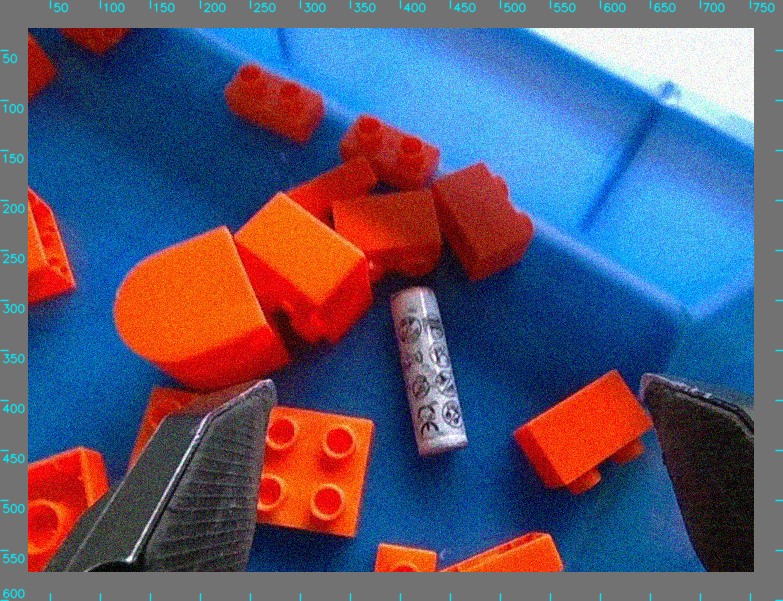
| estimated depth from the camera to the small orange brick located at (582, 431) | 145 mm |
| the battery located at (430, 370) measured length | 49 mm |
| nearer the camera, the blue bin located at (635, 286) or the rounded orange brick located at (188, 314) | The rounded orange brick |
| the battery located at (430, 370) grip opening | 14 mm |
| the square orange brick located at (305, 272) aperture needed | 42 mm |
